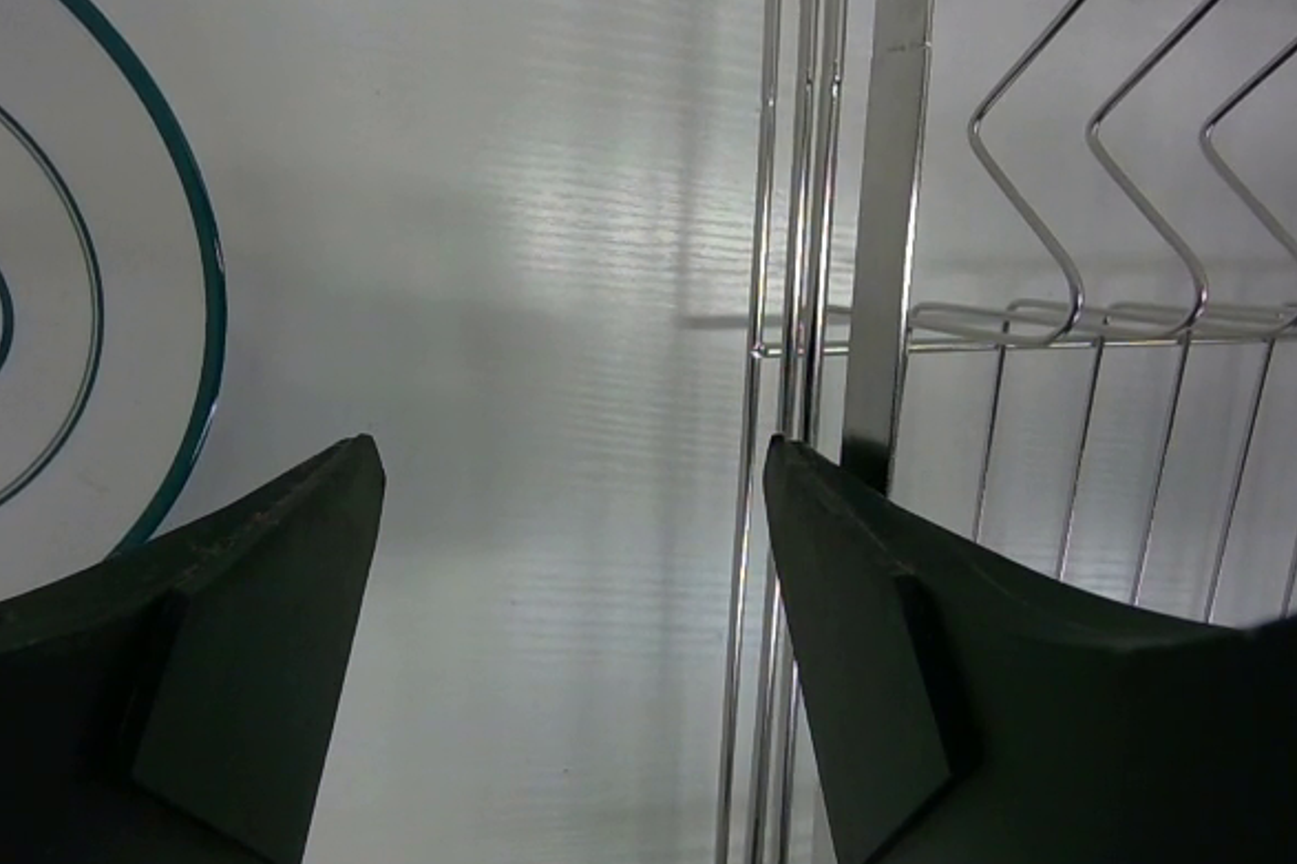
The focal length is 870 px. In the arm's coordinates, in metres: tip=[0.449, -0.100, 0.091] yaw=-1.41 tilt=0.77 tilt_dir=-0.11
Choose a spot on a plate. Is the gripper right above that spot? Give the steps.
Plate: at (56, 250)
Where the gripper would land: (503, 380)
Error right in the picture ~ -0.102 m
Error up in the picture ~ 0.036 m
Picture right, in the arm's axes = (cos(yaw), sin(yaw)) = (cos(-1.41), sin(-1.41)) = (0.160, -0.987)
Picture up, in the arm's axes = (-sin(yaw), cos(yaw)) = (0.987, 0.160)
Move = error right * picture right + error up * picture up = -0.102 * (0.160, -0.987) + 0.036 * (0.987, 0.160) = (0.019, 0.106) m
Goal = tip + move = (0.449, -0.100) + (0.019, 0.106) = (0.468, 0.006) m
Length of the move = sqrt(0.019**2 + 0.106**2) = 0.108 m
Lined up (within 0.02 m)? 0.108 >= 0.02, so no
